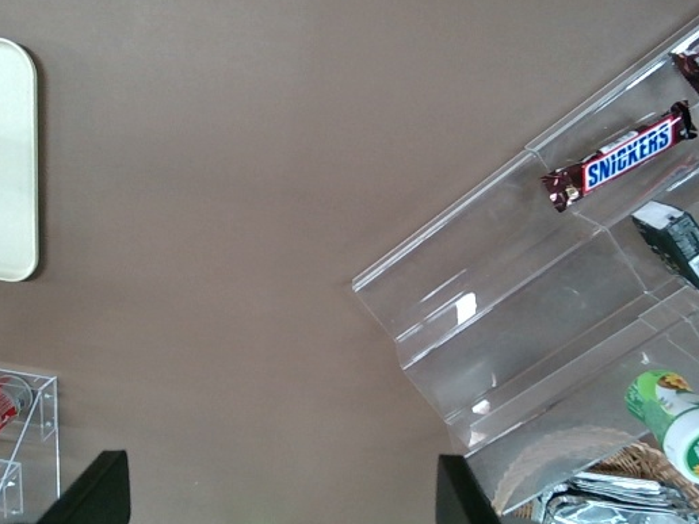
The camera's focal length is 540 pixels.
As far as I can tell, the spot at pixel (379, 248) is 58.9 cm from the camera.
Checking the spot at pixel (239, 433) against the spot at pixel (255, 19), the one with less depth is the spot at pixel (255, 19).
In camera coordinates, the spot at pixel (611, 405) has a depth of 58.9 cm.
The camera's distance to the spot at pixel (672, 199) comes out to 55.0 cm.
The z-distance from the camera to the spot at pixel (427, 280) is 59.3 cm.
The spot at pixel (379, 248) lies at a distance from the spot at pixel (253, 412) of about 25.8 cm.
The spot at pixel (253, 412) lies at roughly 65.4 cm from the camera.
